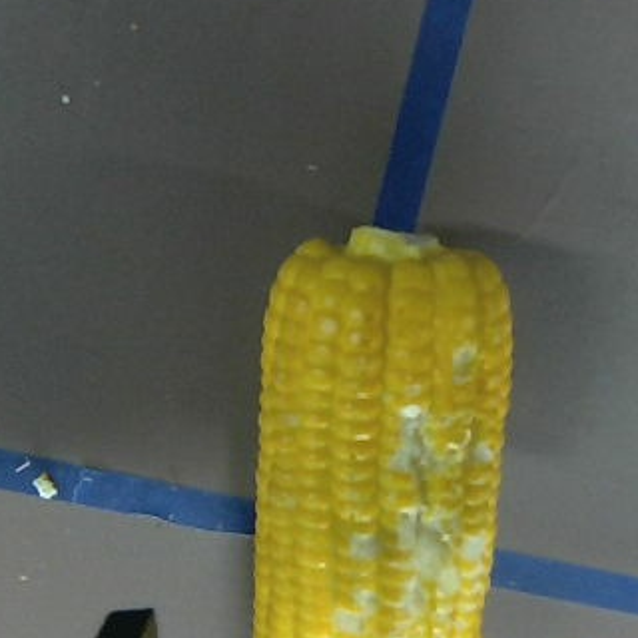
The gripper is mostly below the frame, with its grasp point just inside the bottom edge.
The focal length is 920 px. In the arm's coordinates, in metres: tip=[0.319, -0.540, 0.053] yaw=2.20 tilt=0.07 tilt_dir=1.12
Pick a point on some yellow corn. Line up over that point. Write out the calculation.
Yellow corn: at (389, 489)
Going straight down, the gripper lands at: (423, 568)
Error right in the image ≈ -0.007 m
Error up in the image ≈ 0.018 m
Image right, in the arm's axes = (cos(yaw), sin(yaw)) = (cos(2.20), sin(2.20)) = (-0.589, 0.808)
Image up, in the arm's axes = (-sin(yaw), cos(yaw)) = (-0.808, -0.589)
Move = error right · image right + error up · image up = -0.007 · (-0.589, 0.808) + 0.018 · (-0.808, -0.589) = (-0.010, -0.016) m
Target = tip + move = (0.319, -0.540) + (-0.010, -0.016) = (0.309, -0.556) m
Length of the move = √((-0.010)² + (-0.016)²) = 0.019 m
Lined up before moving (within 0.02 m)? 0.019 < 0.02, so yes
